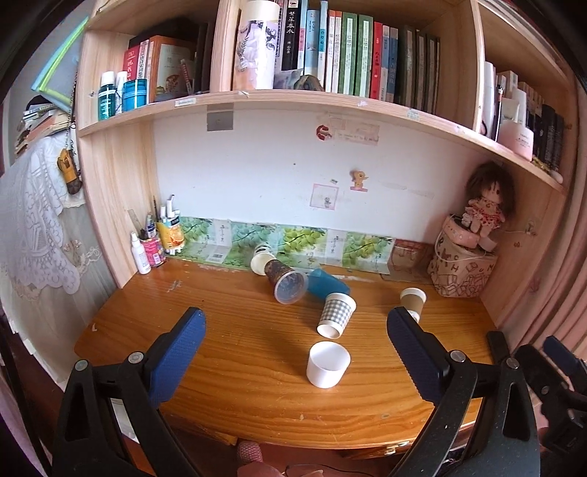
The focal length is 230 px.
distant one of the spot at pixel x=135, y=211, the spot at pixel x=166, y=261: The spot at pixel x=166, y=261
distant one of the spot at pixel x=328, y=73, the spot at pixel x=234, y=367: The spot at pixel x=234, y=367
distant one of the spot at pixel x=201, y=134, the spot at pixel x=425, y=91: The spot at pixel x=201, y=134
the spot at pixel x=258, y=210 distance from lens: 26.2 inches
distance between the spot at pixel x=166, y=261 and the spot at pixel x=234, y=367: 17.3 inches
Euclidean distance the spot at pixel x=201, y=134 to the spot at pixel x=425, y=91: 23.0 inches
